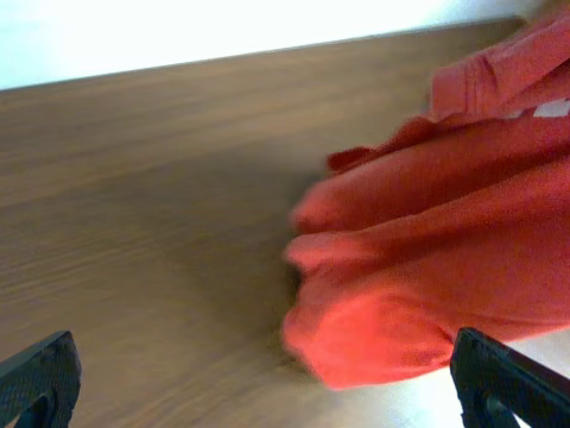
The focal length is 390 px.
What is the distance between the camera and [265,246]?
1.497 feet

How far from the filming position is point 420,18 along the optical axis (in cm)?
71.9

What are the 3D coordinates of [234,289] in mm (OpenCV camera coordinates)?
(-56, 83, 424)

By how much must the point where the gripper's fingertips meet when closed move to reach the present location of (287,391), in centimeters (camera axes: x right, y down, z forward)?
(0.8, 15.0, 30.3)

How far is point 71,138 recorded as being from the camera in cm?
43.5

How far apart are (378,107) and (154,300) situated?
1.449ft

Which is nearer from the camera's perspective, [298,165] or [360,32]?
[298,165]

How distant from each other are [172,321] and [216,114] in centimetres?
27.2

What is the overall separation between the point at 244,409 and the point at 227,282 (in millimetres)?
129

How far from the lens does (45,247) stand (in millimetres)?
380

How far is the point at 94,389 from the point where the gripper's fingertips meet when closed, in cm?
32.7

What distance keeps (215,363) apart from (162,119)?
300mm

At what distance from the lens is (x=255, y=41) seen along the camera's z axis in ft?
1.852

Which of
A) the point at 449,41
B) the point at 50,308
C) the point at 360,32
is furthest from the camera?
the point at 449,41

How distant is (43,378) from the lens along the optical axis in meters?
0.078

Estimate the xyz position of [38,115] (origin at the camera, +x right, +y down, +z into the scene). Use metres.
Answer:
(-0.287, -0.114, 0.433)

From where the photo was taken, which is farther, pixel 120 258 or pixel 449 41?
pixel 449 41

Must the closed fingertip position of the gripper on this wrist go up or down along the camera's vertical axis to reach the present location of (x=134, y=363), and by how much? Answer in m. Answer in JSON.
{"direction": "down", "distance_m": 0.110}

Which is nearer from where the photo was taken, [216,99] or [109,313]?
[109,313]

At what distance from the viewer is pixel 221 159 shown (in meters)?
0.486

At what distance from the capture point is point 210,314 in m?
0.405

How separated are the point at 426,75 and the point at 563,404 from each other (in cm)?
71.1

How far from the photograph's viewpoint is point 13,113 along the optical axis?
0.425 metres

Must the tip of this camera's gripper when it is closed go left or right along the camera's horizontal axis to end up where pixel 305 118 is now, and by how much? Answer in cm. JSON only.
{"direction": "right", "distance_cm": 3.5}

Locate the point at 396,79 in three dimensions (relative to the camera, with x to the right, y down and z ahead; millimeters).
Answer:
(187, -228, 659)

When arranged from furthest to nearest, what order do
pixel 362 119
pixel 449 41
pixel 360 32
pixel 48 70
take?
pixel 449 41, pixel 360 32, pixel 362 119, pixel 48 70

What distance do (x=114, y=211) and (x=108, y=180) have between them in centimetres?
3.9
